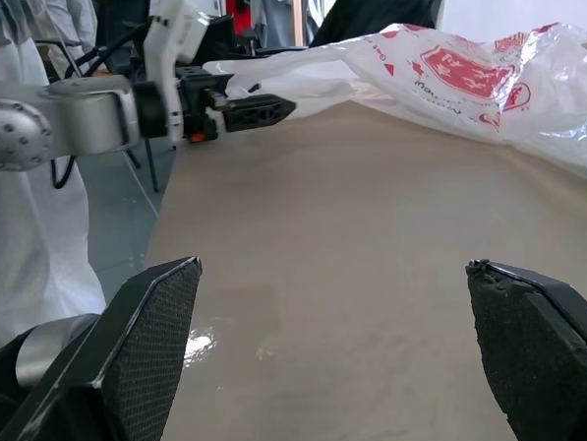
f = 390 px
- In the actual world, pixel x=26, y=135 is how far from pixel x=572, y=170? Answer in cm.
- 39.8 cm.
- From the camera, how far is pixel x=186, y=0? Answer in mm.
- 296 mm.
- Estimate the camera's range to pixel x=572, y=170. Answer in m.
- 0.280 m.
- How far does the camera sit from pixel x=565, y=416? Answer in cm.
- 6.3 cm.
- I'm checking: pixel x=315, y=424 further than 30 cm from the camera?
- No.
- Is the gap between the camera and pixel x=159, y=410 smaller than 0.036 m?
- No.
